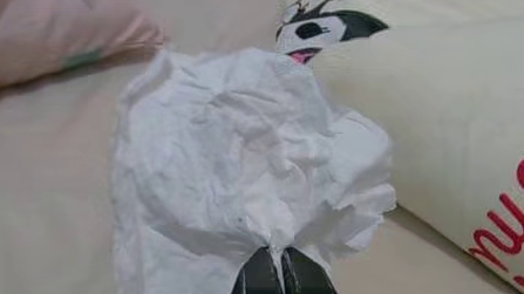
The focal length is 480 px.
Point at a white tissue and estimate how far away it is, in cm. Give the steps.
Pixel: (236, 159)
Edges: (114, 229), (380, 222)
Span in the image = √((380 − 114)² + (229 − 222)²) = 266 px
True span ≈ 7.4 cm
Distance from the camera = focal length × true span / span in the image = 480 × 7.4 / 266 = 13.4 cm
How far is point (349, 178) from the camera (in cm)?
12.0
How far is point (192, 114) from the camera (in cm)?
13.1
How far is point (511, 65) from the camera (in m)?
0.245
